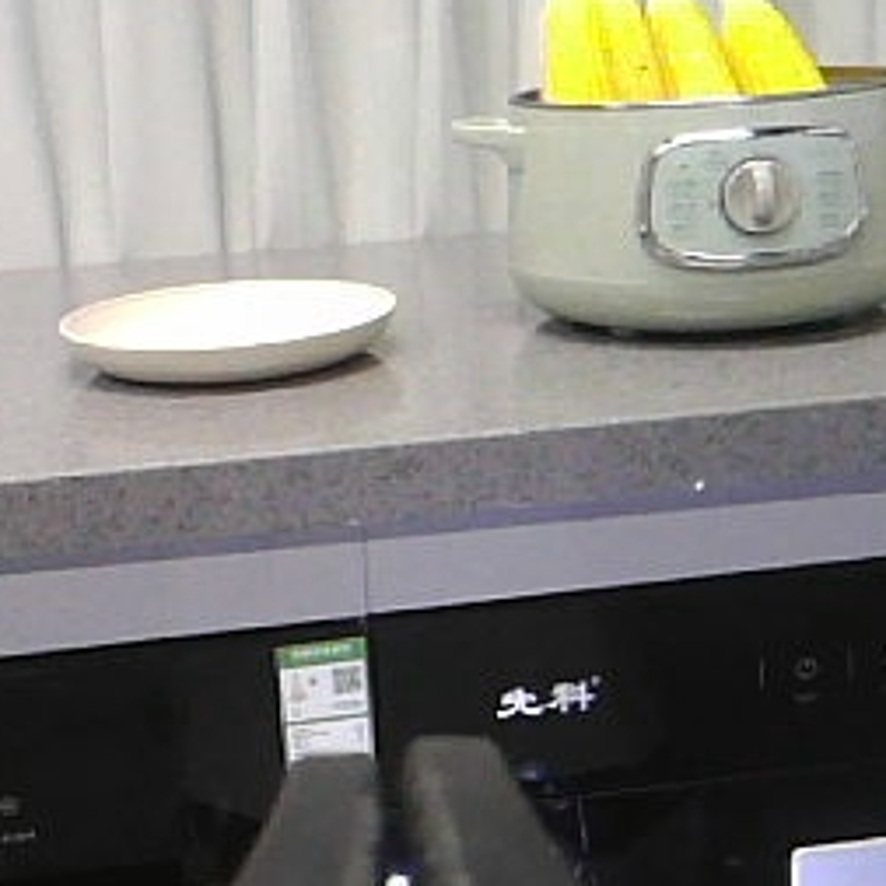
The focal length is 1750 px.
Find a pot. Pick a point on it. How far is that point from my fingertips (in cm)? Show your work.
Where the fingertips would meet: pixel (387, 867), depth: about 12.0 cm
Pot: pixel (691, 211), depth: about 92.3 cm
Ahead = object depth - fingertip depth = 92.3 - 12.0 = 80.3 cm
Right of the fingertips: about 16.2 cm
Down from the fingertips: about -14.5 cm
Distance = sqrt(ahead^2 + right^2 + down^2) = sqrt(80.3^2 + 16.2^2 + (-14.5)^2) = 83.2 cm
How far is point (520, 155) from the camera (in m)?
1.004
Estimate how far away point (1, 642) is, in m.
0.821
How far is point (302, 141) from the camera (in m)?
1.400
